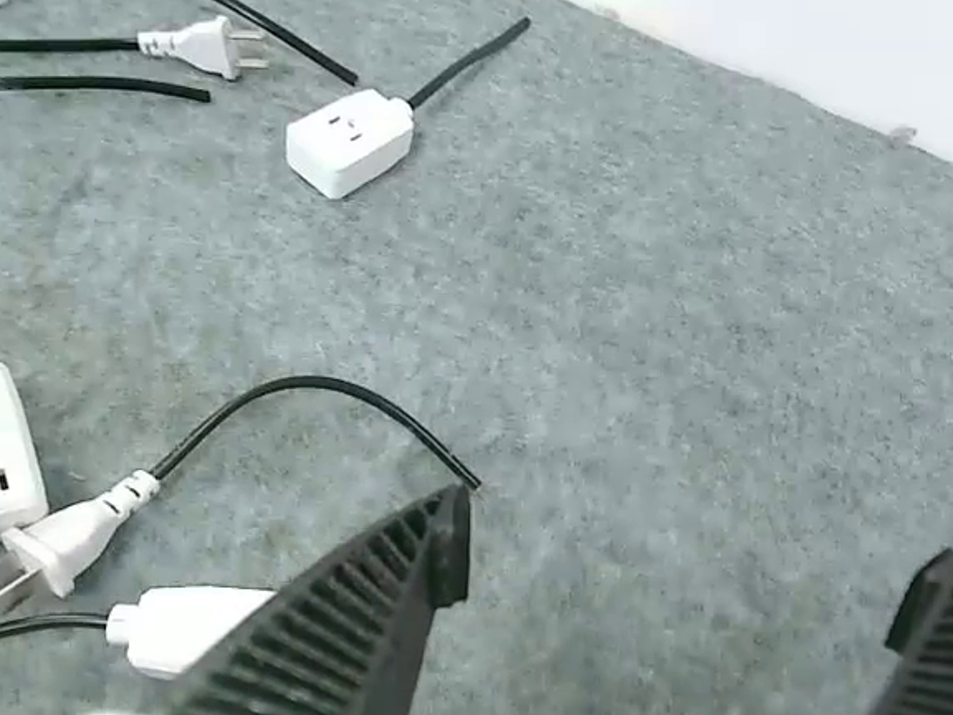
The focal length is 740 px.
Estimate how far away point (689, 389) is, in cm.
30.5
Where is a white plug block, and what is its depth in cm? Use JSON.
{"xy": [346, 143], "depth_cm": 30.3}
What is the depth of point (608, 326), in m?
0.312
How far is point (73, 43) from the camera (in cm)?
31.5
